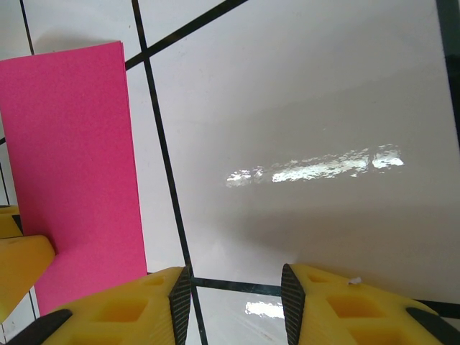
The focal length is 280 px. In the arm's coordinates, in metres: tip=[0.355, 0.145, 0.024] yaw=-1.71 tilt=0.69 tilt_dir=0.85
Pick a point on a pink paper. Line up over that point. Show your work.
Pink paper: at (65, 107)
Where the gripper would land: (256, 265)
Error right in the image ≈ -0.102 m
Error up in the image ≈ 0.064 m
Image right, in the arm's axes = (cos(yaw), sin(yaw)) = (cos(-1.71), sin(-1.71)) = (-0.139, -0.990)
Image up, in the arm's axes = (-sin(yaw), cos(yaw)) = (0.990, -0.139)
Move = error right × image right + error up × image up = -0.102 × (-0.139, -0.990) + 0.064 × (0.990, -0.139) = (0.078, 0.092) m
Goal = tip + move = (0.355, 0.145) + (0.078, 0.092) = (0.433, 0.237) m
Length of the move = √(0.078² + 0.092²) = 0.121 m
Lined up already (within 0.02 m)? 0.121 ≥ 0.02, so no
